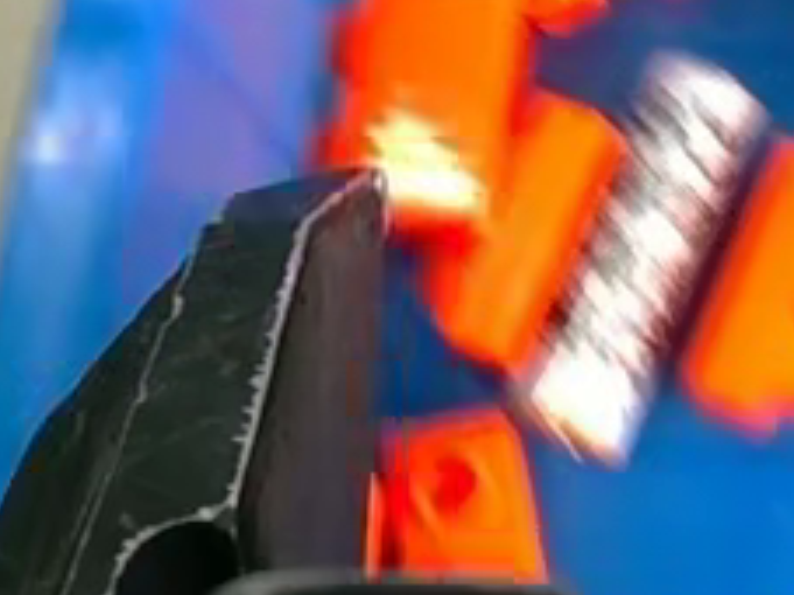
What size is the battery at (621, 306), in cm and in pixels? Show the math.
Real size ≈ 4.5 cm
Edges: (566, 444), (717, 71)
Size in pixels = √((717 - 566)² + (444 - 71)²) = 402 px
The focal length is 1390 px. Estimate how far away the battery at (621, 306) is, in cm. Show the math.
Depth = focal length × real size / size in pixels = 1390 × 4.5 / 402 = 15.6 cm
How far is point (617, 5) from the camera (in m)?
0.166
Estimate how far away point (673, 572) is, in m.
0.148
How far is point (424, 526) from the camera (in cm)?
14.2
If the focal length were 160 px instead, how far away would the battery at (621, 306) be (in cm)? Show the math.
Depth = focal length × real size / size in pixels = 160 × 4.5 / 402 = 1.8 cm
